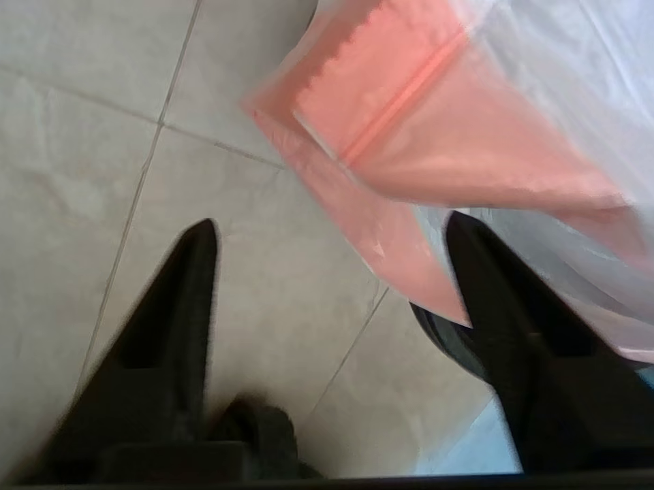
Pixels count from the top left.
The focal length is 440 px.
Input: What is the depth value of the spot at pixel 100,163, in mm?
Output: 383mm
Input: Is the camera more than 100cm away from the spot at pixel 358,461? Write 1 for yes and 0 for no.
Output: 0
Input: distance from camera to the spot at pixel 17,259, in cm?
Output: 39.4cm
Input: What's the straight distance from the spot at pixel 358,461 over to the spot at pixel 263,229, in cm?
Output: 45.5cm
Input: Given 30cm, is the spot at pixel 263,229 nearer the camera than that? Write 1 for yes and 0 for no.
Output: 0
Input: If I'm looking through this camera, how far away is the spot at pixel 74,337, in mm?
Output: 447mm
